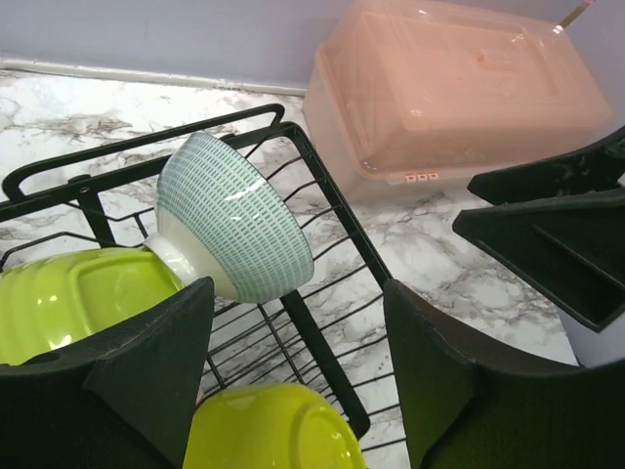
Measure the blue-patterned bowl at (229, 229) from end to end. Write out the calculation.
True span ≈ 9.5 cm
Opposite edges: (163, 169), (287, 293)
Span in pixels = sqrt((287 - 163)^2 + (293 - 169)^2) = 175 px
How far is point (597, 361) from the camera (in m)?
0.661
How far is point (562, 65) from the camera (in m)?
0.565
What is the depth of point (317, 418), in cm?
19.8
